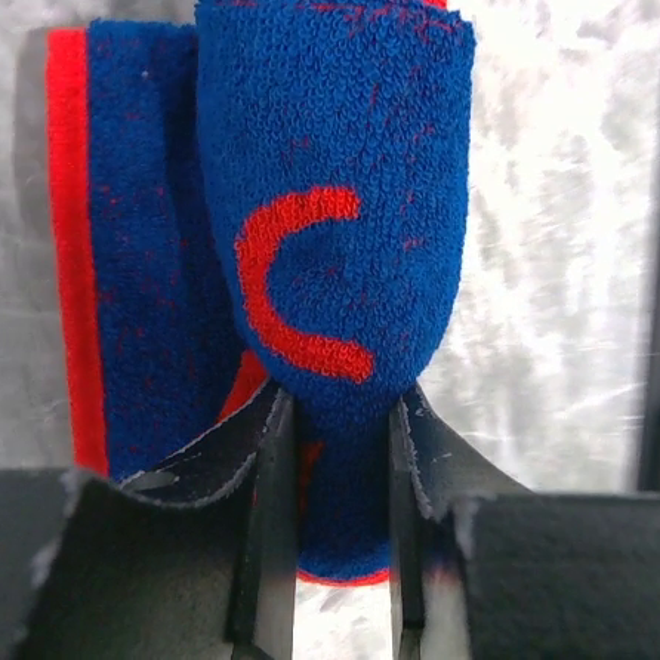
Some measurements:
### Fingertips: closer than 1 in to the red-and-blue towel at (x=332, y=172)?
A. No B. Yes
A

